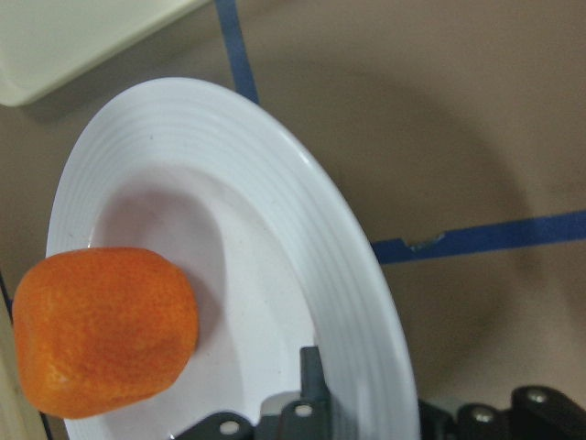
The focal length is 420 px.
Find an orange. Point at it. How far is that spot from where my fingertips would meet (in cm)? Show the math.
Where the fingertips would meet: pixel (327, 376), depth ~ 16.0 cm
Orange: pixel (106, 315), depth ~ 16.3 cm
Ahead = object depth - fingertip depth = 16.3 - 16.0 = 0.3 cm
Right of the fingertips ~ -8.5 cm
Down from the fingertips ~ -2.2 cm
Total distance = sqrt(ahead**2 + right**2 + down**2) = sqrt(0.3**2 + (-8.5)**2 + (-2.2)**2) = 8.8 cm
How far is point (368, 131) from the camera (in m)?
0.167
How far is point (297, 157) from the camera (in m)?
0.136
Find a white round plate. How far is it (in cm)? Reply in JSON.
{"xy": [181, 171], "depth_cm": 17.7}
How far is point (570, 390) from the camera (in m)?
0.151
